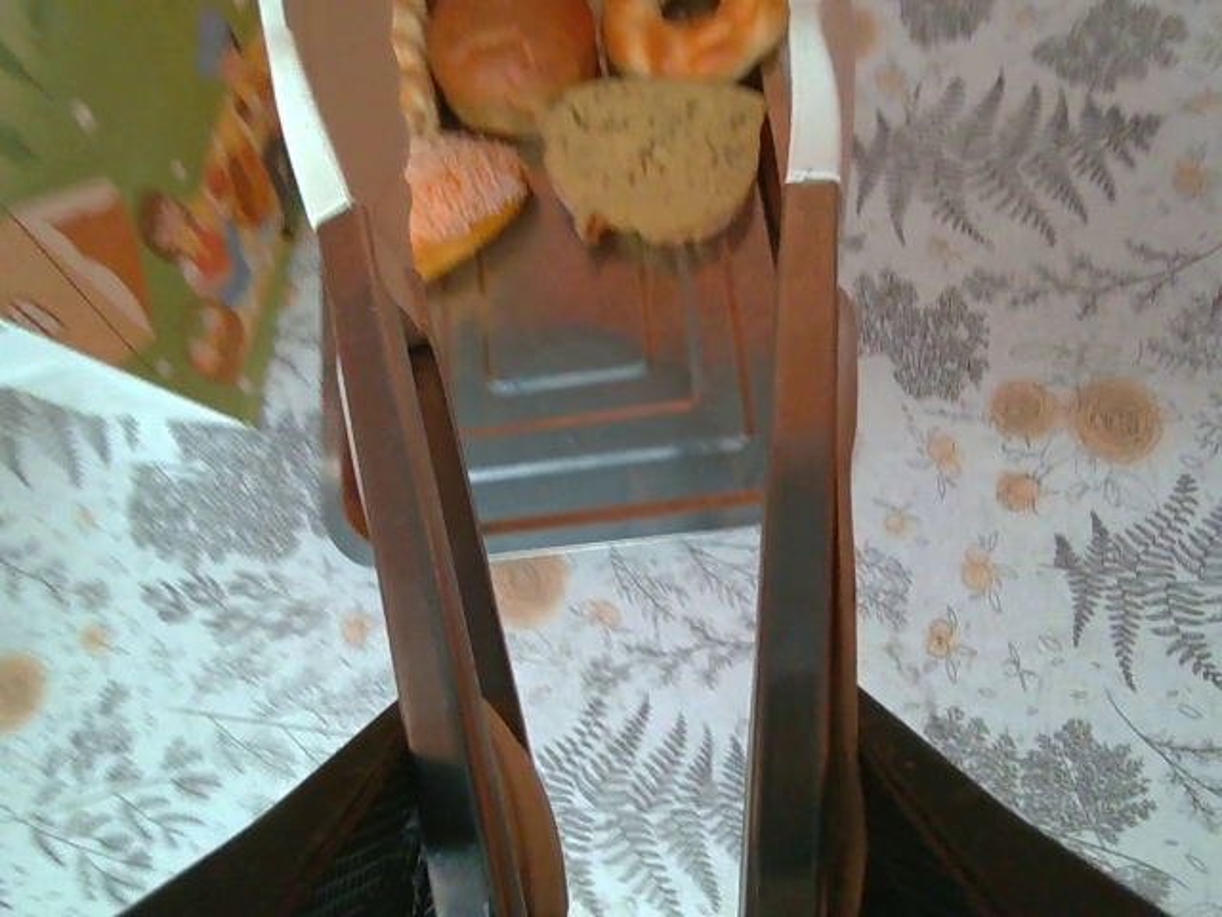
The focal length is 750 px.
I'd like the distance from the camera to the bread. In centimeters, please.
37.8 cm

I'd like the distance from the camera to the tray. In centimeters, please.
37.5 cm

More than 5 cm wide: is that true of the bread?
yes

